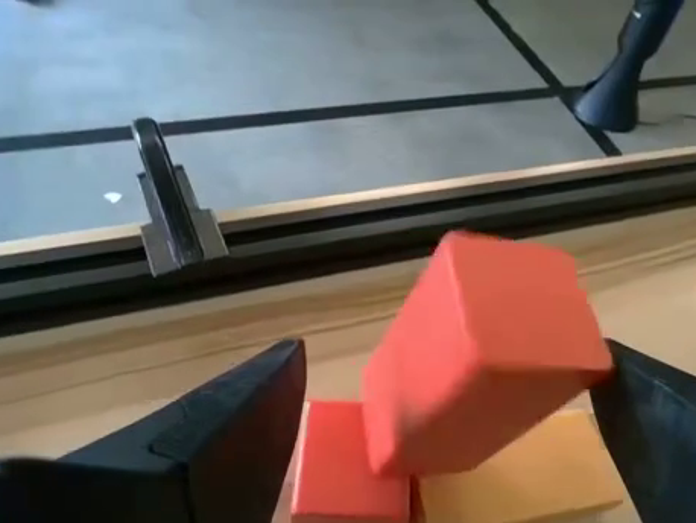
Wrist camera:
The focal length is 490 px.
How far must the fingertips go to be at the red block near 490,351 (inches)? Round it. 1
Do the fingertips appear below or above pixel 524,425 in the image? Above.
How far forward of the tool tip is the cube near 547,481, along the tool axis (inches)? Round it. 1
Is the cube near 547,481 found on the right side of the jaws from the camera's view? Yes.
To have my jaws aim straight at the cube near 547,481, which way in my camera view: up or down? down
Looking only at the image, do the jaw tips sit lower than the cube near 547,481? No.
